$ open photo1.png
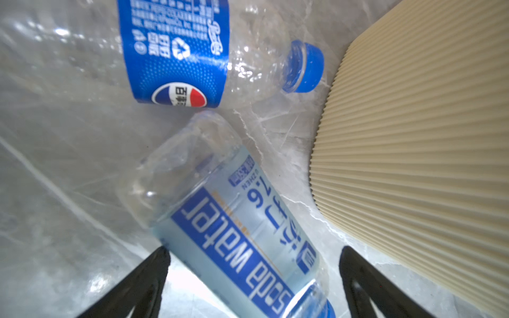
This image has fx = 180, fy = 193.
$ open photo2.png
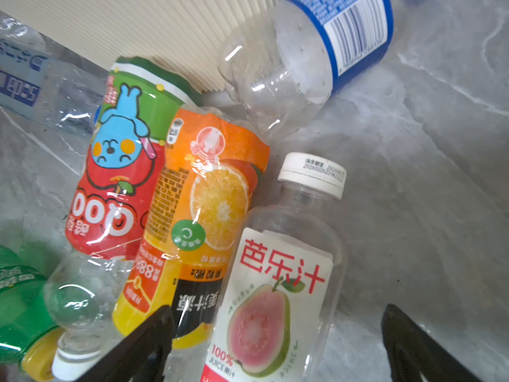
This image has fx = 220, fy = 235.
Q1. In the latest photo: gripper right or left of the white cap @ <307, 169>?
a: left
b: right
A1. a

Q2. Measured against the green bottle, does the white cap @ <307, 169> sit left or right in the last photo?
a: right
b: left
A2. a

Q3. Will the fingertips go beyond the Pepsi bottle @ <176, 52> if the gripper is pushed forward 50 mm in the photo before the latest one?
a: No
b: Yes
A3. b

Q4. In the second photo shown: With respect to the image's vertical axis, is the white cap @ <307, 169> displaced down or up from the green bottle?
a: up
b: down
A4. a

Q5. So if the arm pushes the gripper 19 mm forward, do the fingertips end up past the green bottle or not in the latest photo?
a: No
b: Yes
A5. a

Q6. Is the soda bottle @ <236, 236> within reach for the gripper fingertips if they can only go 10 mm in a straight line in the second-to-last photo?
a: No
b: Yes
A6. a

